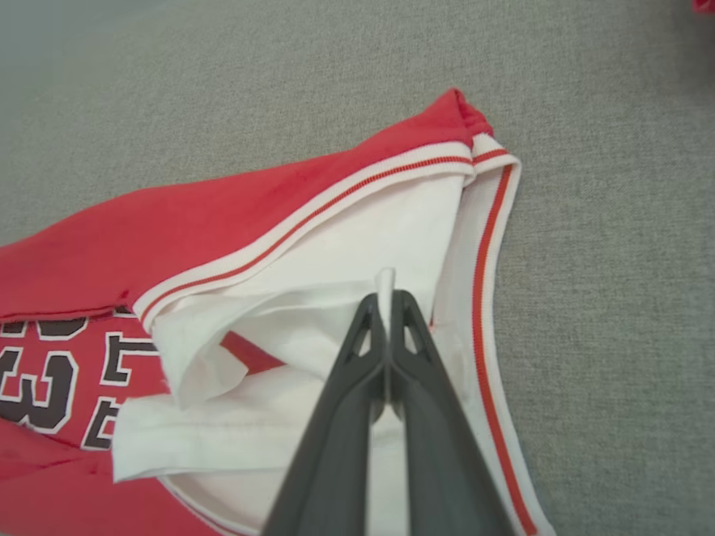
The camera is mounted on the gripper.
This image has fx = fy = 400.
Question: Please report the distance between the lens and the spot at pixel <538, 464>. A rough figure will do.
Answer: Roughly 0.13 m.

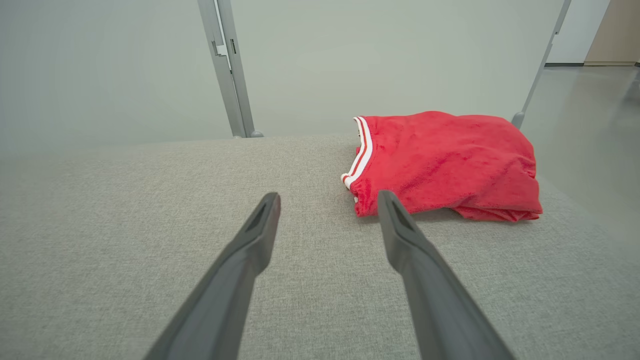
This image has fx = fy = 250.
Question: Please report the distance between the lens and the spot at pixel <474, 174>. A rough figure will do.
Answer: Roughly 0.24 m.

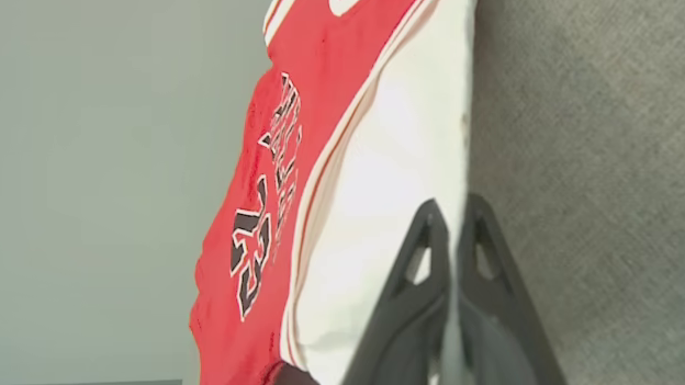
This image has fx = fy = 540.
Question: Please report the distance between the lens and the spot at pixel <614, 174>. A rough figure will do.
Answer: Roughly 0.12 m.

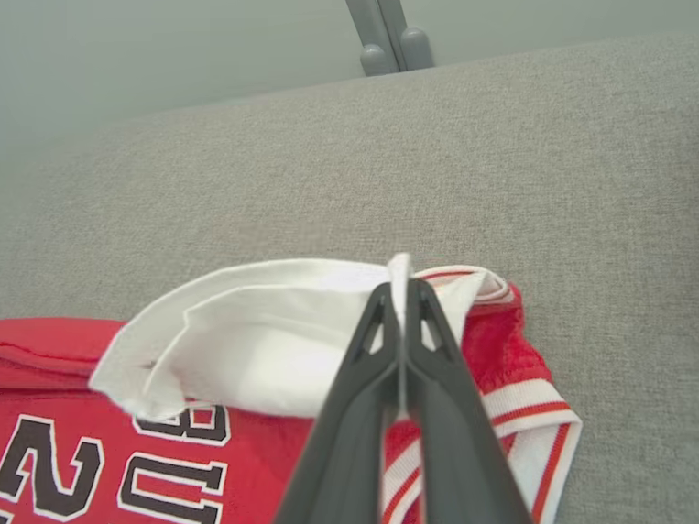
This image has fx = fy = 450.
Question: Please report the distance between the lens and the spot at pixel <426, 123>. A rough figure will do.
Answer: Roughly 0.29 m.

